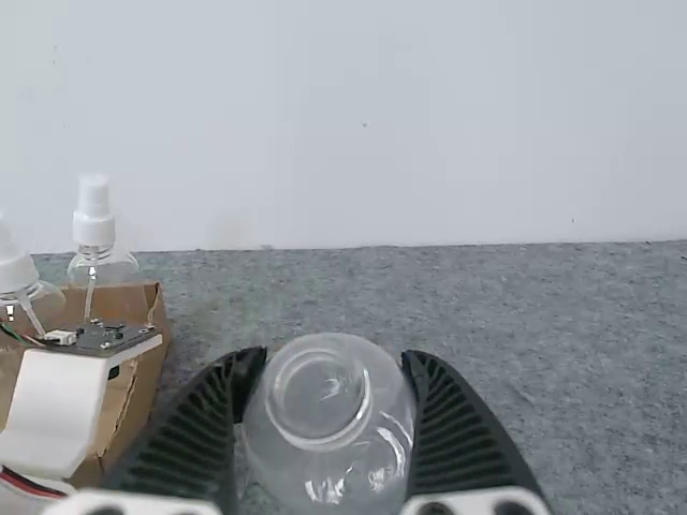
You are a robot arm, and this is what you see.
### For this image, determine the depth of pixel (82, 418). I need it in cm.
17.0

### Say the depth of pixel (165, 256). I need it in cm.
50.7

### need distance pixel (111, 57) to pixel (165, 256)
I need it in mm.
194

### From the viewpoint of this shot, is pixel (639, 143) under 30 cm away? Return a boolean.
False

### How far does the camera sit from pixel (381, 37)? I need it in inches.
16.9

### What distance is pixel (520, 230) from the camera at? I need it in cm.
54.7

